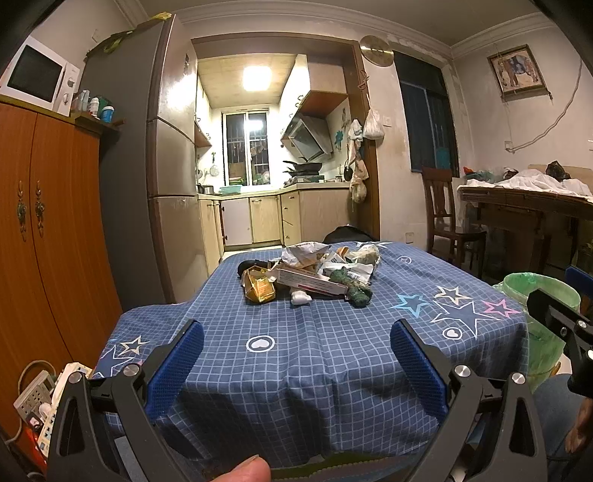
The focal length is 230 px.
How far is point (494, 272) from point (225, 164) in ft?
12.52

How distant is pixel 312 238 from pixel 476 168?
6.413 feet

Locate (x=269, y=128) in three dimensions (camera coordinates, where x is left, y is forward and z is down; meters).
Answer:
(0.456, 3.603, -1.920)

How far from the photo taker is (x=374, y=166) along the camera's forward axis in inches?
65.63

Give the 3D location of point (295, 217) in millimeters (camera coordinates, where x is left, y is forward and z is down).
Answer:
(5, 2100, -214)

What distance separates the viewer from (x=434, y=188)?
1767mm

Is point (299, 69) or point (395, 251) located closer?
point (395, 251)

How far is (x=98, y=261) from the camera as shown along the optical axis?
655 millimetres

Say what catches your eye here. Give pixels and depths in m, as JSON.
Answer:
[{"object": "desk", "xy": [317, 375], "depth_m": 0.205}, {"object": "small white wad", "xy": [301, 297], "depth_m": 0.365}, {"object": "crumpled gold wrapper", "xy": [258, 285], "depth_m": 0.405}, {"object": "long flat carton", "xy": [311, 281], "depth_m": 0.387}]

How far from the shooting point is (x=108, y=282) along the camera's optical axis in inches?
27.90

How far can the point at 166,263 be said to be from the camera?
88.5 cm

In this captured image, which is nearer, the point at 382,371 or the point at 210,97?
the point at 382,371

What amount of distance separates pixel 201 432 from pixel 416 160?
218.5 cm

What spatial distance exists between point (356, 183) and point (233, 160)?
2.58m

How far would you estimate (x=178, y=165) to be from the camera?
1.05 meters

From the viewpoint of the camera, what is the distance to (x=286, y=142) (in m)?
3.40

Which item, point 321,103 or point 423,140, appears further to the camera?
point 321,103

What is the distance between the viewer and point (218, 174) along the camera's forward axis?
3.55m
